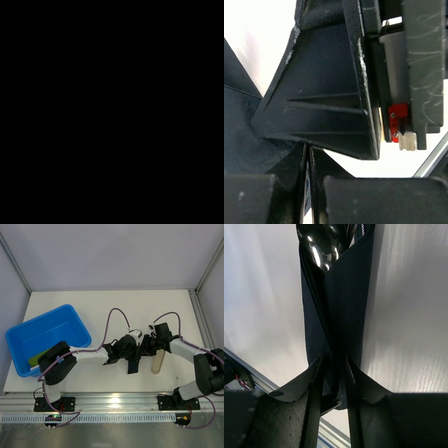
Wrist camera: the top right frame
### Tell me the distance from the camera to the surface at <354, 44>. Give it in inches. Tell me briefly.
Estimated at 2.9 inches.

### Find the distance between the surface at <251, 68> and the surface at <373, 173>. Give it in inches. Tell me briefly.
Looks like 6.8 inches.

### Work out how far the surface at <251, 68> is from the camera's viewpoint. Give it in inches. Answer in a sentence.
The surface at <251, 68> sits about 6.6 inches away.

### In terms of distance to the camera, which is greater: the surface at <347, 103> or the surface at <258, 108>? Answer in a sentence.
The surface at <258, 108> lies farther out.

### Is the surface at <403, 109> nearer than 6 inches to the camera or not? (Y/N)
Y

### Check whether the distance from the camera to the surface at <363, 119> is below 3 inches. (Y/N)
N

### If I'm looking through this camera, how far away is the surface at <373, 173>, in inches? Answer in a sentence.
It's 9.8 inches away.

